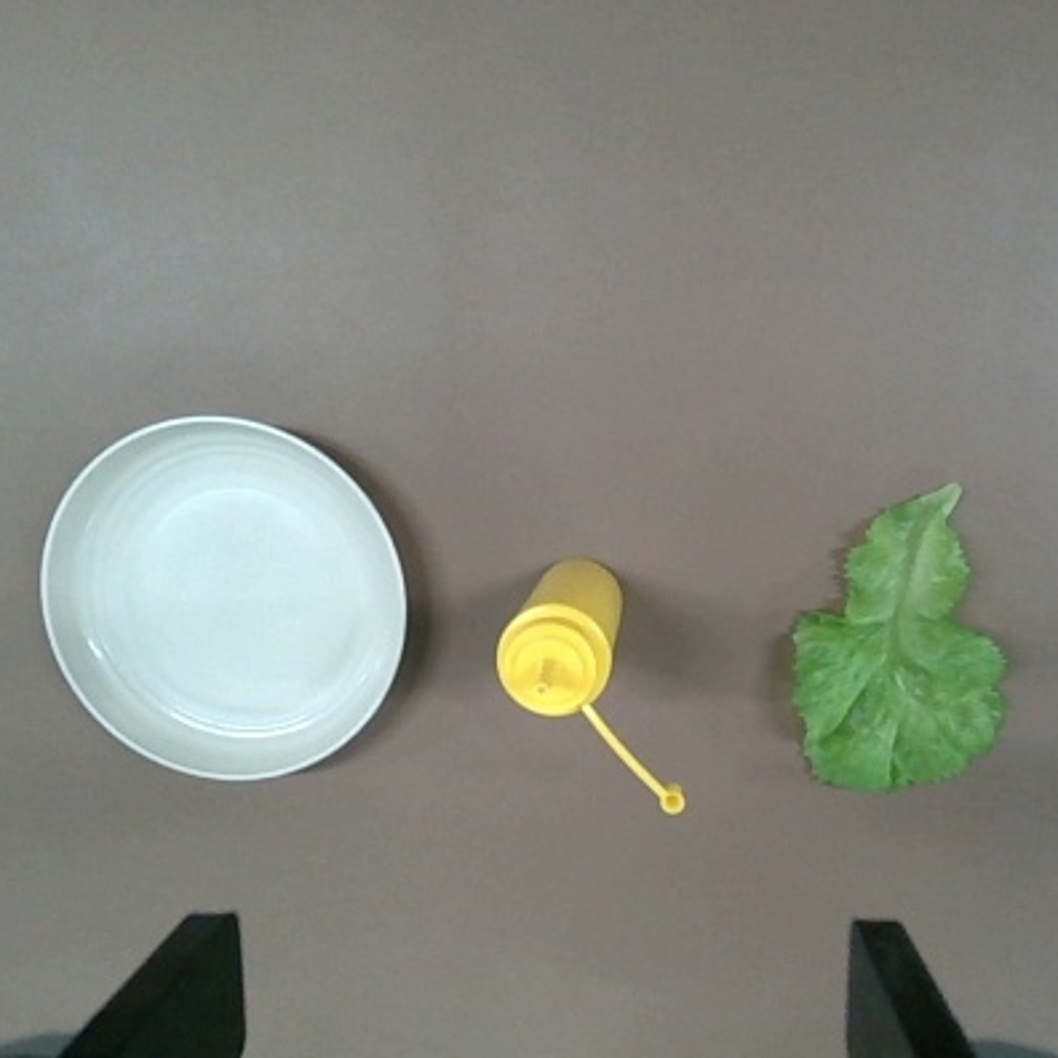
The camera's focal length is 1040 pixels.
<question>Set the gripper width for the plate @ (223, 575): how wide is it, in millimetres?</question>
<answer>The estimated width of the plate @ (223, 575) is 196 mm.</answer>
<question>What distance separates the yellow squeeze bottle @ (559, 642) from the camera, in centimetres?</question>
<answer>The camera is separated from the yellow squeeze bottle @ (559, 642) by 41.6 cm.</answer>
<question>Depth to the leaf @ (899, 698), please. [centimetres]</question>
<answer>Along the camera's viewing axis, the leaf @ (899, 698) is 54.6 cm out.</answer>
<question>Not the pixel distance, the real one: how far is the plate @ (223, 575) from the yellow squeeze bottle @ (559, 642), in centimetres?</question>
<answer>The distance from the plate @ (223, 575) to the yellow squeeze bottle @ (559, 642) is 24.7 cm.</answer>
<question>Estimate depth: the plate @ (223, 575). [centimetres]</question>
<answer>The camera is separated from the plate @ (223, 575) by 56.7 cm.</answer>
